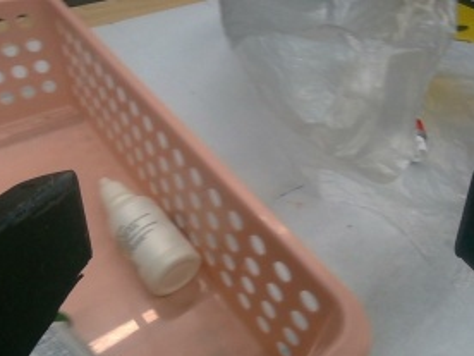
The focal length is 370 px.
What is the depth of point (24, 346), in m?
0.062
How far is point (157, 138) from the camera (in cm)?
18.7
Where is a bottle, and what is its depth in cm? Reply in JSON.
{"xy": [157, 246], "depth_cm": 18.6}
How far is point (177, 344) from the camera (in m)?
0.187
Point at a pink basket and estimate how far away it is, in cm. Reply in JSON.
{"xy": [253, 343], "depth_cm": 19.1}
